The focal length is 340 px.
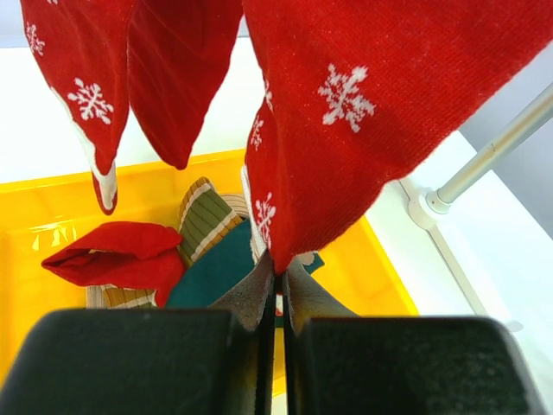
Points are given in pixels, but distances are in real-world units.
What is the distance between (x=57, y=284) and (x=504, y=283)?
1.756 feet

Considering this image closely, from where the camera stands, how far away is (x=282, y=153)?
0.303 feet

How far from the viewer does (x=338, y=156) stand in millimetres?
77

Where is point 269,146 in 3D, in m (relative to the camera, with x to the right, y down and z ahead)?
(-0.004, -0.020, 0.111)

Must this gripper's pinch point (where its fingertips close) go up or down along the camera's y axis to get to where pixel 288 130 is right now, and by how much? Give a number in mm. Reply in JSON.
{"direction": "up", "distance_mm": 38}

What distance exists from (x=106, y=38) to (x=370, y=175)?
0.364 ft

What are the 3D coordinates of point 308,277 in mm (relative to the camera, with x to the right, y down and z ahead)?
(8, 21, 103)

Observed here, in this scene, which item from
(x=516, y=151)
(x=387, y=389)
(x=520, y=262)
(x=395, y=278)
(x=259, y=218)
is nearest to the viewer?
(x=387, y=389)

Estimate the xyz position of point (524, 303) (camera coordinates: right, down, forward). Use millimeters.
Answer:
(323, 125, 445)

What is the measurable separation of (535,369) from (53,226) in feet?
1.857

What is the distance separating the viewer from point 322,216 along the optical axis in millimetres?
87

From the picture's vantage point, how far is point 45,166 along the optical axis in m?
0.387

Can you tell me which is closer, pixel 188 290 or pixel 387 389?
pixel 387 389

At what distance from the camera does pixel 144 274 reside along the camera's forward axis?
0.960 feet

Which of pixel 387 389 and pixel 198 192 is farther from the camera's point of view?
pixel 198 192

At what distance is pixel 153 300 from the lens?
289 mm

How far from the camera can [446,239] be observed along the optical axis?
44.7 cm

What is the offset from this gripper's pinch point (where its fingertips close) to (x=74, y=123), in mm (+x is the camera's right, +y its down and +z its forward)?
(-101, -61, 18)

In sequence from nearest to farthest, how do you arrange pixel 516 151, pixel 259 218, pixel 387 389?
1. pixel 387 389
2. pixel 259 218
3. pixel 516 151

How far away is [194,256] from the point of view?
12.99 inches

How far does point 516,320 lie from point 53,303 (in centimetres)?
50.1

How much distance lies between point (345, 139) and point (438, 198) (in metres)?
0.422

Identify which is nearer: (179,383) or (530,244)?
(179,383)

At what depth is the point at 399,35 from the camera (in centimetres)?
6.3

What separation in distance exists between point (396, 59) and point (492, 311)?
441 mm

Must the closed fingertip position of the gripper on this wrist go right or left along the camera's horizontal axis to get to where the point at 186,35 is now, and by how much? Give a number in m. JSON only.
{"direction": "left", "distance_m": 0.043}

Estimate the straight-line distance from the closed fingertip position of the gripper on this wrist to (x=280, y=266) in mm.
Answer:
38
